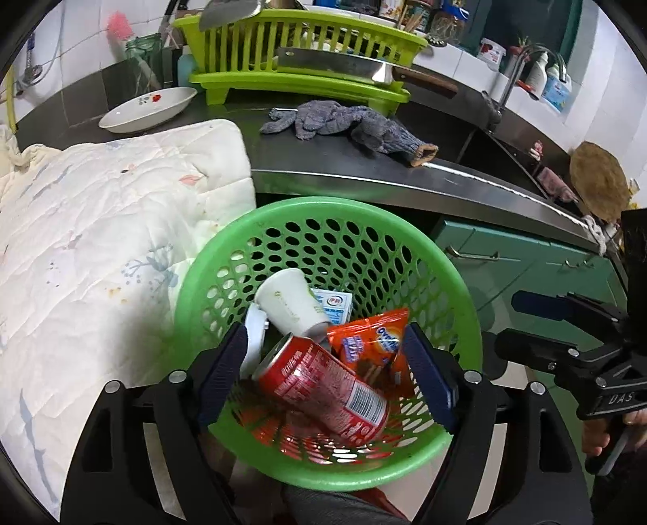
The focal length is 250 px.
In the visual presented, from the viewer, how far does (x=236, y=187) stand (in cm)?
22.2

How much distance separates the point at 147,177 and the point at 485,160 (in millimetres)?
811

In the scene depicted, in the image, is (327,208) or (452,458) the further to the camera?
(327,208)

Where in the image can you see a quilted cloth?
[101,225]

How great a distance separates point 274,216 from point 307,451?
0.729 feet

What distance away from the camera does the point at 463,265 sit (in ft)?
1.33

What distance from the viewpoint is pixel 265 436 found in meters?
0.15

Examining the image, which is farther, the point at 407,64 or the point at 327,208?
the point at 407,64

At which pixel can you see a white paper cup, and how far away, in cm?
[291,299], 28.0 cm

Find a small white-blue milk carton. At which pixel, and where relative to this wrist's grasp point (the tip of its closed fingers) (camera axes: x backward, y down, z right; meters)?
(335, 304), offset (-0.203, 0.024, 0.014)

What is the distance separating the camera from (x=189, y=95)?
321mm

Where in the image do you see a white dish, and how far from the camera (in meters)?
[148,108], 0.318 meters

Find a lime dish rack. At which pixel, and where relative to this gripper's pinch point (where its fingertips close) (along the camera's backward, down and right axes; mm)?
[297,83], offset (-196, -321, -45)

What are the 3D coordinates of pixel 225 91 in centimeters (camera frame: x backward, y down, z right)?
(-33.3, -29.5, -17.3)

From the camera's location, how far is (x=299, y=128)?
0.29 m

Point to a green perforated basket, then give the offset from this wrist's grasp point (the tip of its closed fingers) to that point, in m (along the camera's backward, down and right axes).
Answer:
(323, 218), offset (-0.144, -0.083, -0.001)

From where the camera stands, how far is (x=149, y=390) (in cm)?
6.6

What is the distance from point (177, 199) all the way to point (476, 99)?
0.84 metres

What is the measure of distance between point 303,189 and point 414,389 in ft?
0.80

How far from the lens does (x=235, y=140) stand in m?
0.22

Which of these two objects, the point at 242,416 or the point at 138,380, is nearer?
the point at 138,380

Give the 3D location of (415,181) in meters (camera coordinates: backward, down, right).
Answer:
(-0.278, -0.098, 0.110)

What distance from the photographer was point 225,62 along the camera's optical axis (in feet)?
0.93
